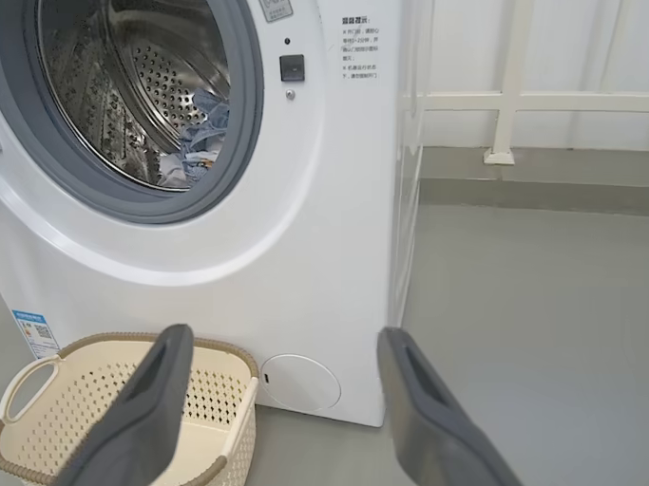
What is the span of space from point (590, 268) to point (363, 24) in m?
0.786

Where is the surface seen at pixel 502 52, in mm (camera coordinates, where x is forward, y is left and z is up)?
(1127, -403, 434)

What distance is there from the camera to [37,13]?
0.504m

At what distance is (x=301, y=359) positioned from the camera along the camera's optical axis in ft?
1.872

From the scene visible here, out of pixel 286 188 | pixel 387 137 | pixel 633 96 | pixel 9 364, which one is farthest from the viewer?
pixel 633 96

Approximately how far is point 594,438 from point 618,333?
0.793 ft

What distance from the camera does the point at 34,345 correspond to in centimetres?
69.5

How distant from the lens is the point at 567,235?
1076 millimetres

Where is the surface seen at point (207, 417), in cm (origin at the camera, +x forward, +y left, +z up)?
(62.6, 16.2, -24.3)

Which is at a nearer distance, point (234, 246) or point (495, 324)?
point (234, 246)

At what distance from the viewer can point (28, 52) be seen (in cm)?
51.0

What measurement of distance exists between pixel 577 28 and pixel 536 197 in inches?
14.74

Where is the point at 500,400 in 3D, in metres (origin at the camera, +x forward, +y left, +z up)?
(0.663, -0.241, -0.218)

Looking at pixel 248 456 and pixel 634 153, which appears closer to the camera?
pixel 248 456

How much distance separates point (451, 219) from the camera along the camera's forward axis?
1174 millimetres

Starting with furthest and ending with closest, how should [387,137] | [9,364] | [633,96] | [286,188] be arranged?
1. [633,96]
2. [9,364]
3. [286,188]
4. [387,137]

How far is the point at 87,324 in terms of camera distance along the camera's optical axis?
63.3cm

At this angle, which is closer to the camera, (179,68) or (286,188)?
(286,188)

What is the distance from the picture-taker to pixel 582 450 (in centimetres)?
58.8

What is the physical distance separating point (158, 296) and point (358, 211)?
288mm

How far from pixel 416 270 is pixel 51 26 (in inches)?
29.37

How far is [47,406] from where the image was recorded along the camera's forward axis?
54.0cm

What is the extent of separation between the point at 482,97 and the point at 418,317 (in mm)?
608
